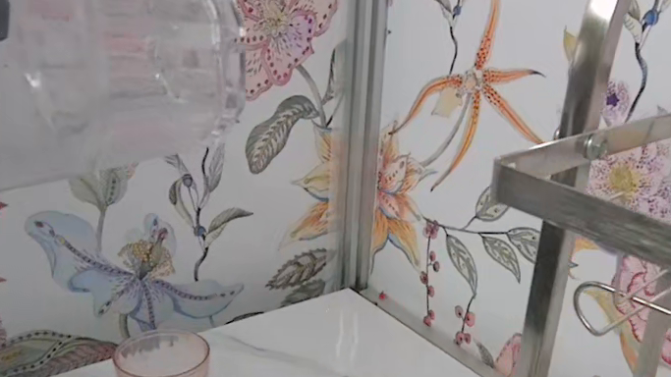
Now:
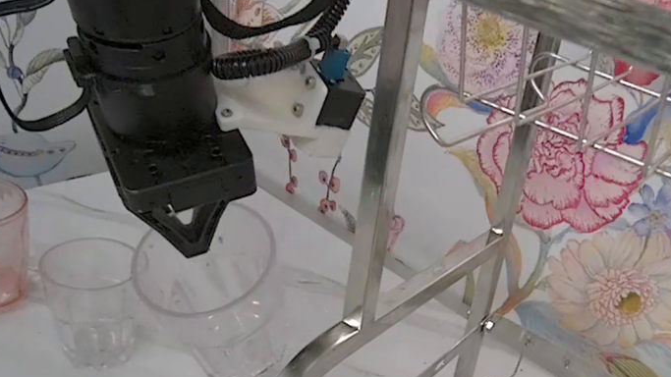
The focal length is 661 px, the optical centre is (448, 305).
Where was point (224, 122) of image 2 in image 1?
moved
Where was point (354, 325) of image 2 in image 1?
out of view
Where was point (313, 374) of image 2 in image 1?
out of view
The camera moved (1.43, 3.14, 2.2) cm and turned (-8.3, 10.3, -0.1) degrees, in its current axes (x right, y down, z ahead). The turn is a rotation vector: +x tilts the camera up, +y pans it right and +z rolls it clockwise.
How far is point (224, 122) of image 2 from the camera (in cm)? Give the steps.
Match in image 1: it moved, so can't triangulate
Depth by eye ≈ 35.4 cm
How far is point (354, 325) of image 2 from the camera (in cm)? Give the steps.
Match in image 1: out of view, so can't triangulate
Depth by eye ≈ 33.0 cm
